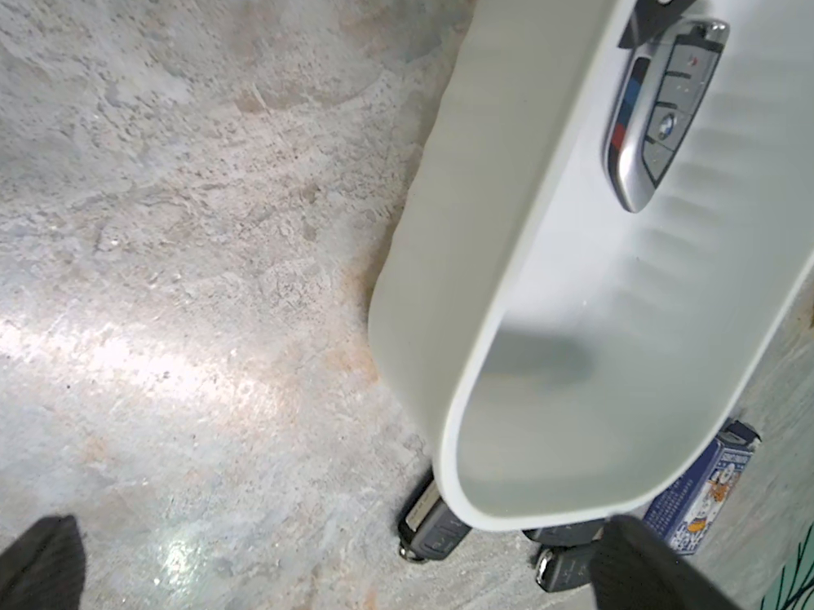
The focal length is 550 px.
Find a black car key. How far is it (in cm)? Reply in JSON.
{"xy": [432, 532], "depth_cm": 24.7}
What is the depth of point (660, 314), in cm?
25.3
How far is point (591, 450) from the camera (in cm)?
22.8
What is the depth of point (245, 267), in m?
0.175
